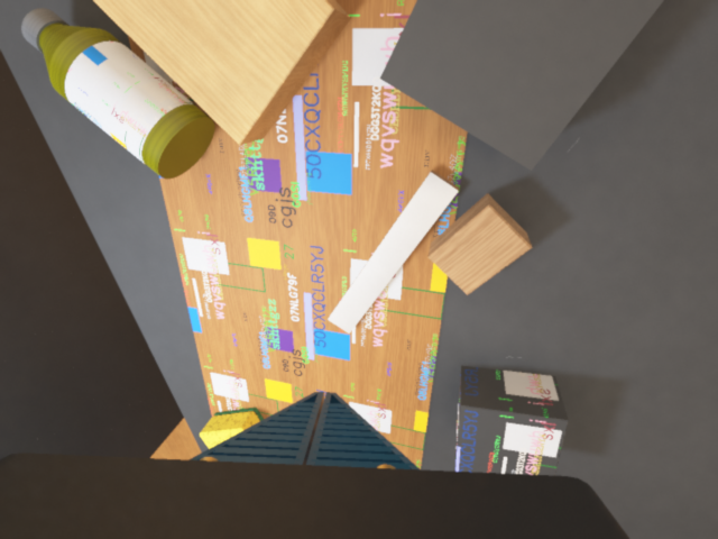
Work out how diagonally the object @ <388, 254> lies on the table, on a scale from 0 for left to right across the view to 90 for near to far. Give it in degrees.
59
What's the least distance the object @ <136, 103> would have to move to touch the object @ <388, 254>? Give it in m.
0.168
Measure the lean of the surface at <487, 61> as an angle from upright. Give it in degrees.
90
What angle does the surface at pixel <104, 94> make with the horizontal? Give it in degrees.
17
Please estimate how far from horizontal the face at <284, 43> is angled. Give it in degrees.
0
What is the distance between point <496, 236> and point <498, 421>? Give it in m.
0.159
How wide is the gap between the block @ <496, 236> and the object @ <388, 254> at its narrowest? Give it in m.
0.009
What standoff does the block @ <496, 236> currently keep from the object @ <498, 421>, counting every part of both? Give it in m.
0.096
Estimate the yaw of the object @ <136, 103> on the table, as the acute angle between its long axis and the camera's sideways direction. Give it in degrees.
38
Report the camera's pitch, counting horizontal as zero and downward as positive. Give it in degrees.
60
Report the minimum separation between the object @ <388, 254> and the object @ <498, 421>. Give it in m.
0.107
